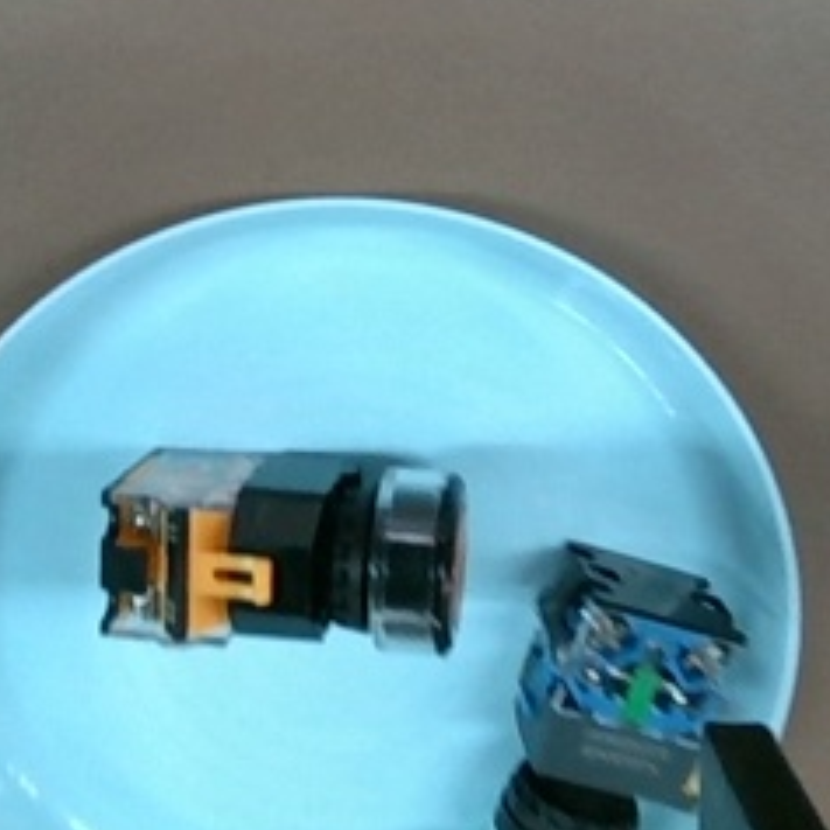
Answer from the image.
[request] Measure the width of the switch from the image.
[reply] The estimated width of the switch is 0.036m.
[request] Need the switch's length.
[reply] The true length of the switch, not its pixel size, is 0.067m.
